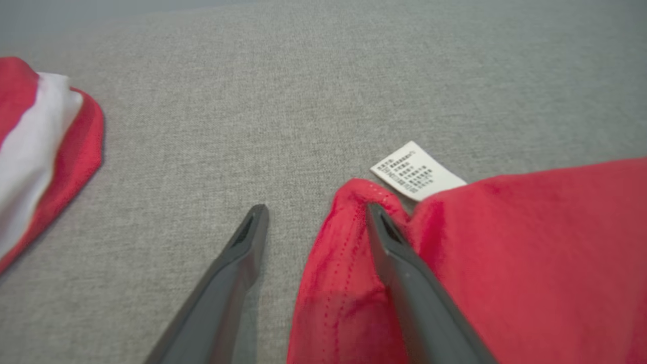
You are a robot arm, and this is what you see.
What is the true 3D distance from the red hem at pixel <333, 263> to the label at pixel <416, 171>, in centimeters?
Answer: roughly 5.6 centimeters
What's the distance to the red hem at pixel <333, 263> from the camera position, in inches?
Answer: roughly 3.6 inches
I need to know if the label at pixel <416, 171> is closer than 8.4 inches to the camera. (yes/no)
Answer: yes
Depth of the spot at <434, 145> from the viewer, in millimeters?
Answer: roughly 120 millimeters
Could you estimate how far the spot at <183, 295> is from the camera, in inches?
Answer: roughly 3.5 inches
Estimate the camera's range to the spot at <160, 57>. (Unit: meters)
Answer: roughly 0.159 meters
